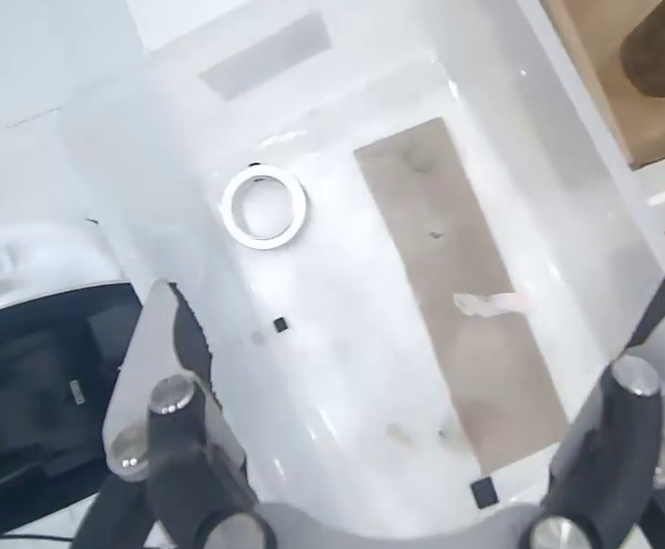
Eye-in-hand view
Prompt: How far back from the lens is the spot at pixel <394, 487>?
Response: It's roughly 0.259 meters from the lens.

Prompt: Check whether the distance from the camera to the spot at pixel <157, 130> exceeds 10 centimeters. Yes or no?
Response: yes

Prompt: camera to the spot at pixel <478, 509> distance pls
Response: Depth: 0.253 meters.

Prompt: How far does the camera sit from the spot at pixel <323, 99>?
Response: That's 0.262 meters.

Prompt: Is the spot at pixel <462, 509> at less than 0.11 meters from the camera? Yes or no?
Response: no

